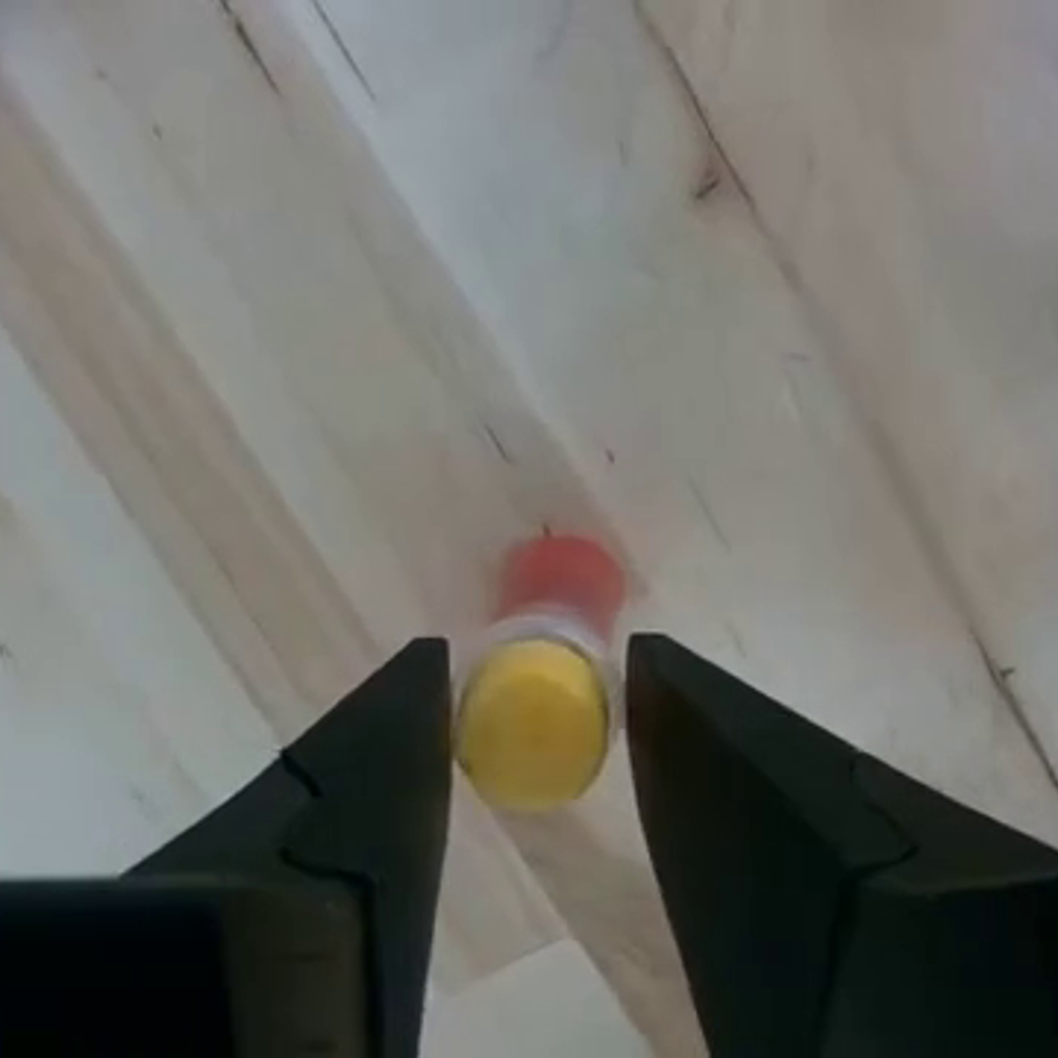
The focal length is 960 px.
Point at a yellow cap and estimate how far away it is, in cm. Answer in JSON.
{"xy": [536, 706], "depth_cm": 9.5}
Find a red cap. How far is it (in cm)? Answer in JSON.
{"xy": [562, 568], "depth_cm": 15.7}
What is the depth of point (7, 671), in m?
0.175
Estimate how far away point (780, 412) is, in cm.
14.9
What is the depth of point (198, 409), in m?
0.161
